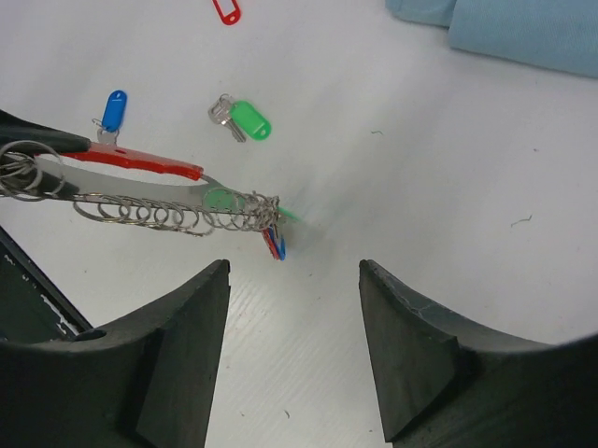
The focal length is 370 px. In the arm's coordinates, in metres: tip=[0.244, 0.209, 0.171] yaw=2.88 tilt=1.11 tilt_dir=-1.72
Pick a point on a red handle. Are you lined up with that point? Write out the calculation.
Red handle: at (108, 154)
Where the gripper would land if it went straight down: (340, 283)
Error right in the image ≈ -0.109 m
Error up in the image ≈ 0.065 m
Image right, in the arm's axes = (cos(yaw), sin(yaw)) = (cos(2.88), sin(2.88)) = (-0.966, 0.259)
Image up, in the arm's axes = (-sin(yaw), cos(yaw)) = (-0.259, -0.966)
Move = error right · image right + error up · image up = -0.109 · (-0.966, 0.259) + 0.065 · (-0.259, -0.966) = (0.088, -0.091) m
Goal = tip + move = (0.244, 0.209) + (0.088, -0.091) = (0.332, 0.118) m
Length of the move = √(0.088² + (-0.091)²) = 0.127 m
Lined up (within 0.02 m)? 0.127 ≥ 0.02, so no
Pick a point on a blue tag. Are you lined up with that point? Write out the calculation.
Blue tag: at (113, 117)
Where the gripper would land if it went straight down: (340, 283)
Error right in the image ≈ -0.233 m
Error up in the image ≈ 0.176 m
Image right, in the arm's axes = (cos(yaw), sin(yaw)) = (cos(2.88), sin(2.88)) = (-0.966, 0.259)
Image up, in the arm's axes = (-sin(yaw), cos(yaw)) = (-0.259, -0.966)
Move = error right · image right + error up · image up = -0.233 · (-0.966, 0.259) + 0.176 · (-0.259, -0.966) = (0.179, -0.230) m
Goal = tip + move = (0.244, 0.209) + (0.179, -0.230) = (0.423, -0.021) m
Length of the move = √(0.179² + (-0.230)²) = 0.291 m
Lined up (within 0.02 m)? 0.291 ≥ 0.02, so no
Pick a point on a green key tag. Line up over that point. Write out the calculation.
Green key tag: at (248, 119)
Where the gripper would land if it went straight down: (340, 283)
Error right in the image ≈ -0.082 m
Error up in the image ≈ 0.154 m
Image right, in the arm's axes = (cos(yaw), sin(yaw)) = (cos(2.88), sin(2.88)) = (-0.966, 0.259)
Image up, in the arm's axes = (-sin(yaw), cos(yaw)) = (-0.259, -0.966)
Move = error right · image right + error up · image up = -0.082 · (-0.966, 0.259) + 0.154 · (-0.259, -0.966) = (0.039, -0.170) m
Goal = tip + move = (0.244, 0.209) + (0.039, -0.170) = (0.283, 0.039) m
Length of the move = √(0.039² + (-0.170)²) = 0.174 m
Lined up before moving (within 0.02 m)? 0.174 ≥ 0.02, so no
